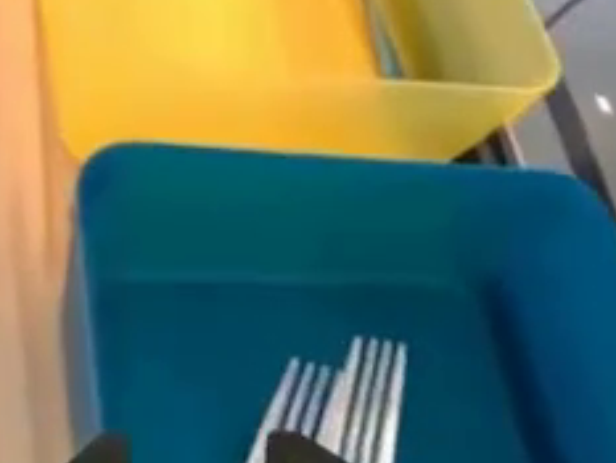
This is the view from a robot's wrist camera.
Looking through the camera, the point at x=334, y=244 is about 32.1 cm away.
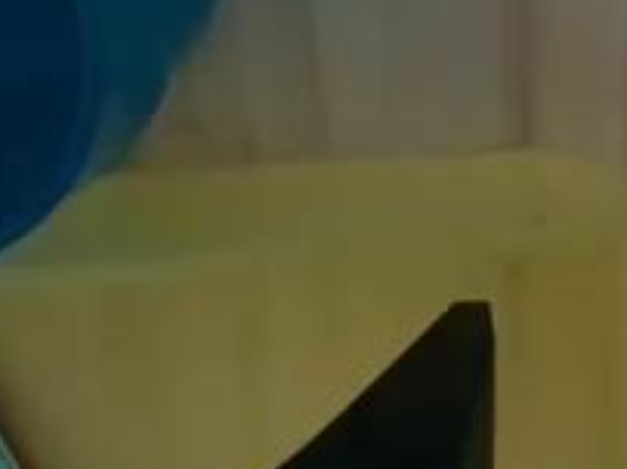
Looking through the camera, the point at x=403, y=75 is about 14.7 cm away.
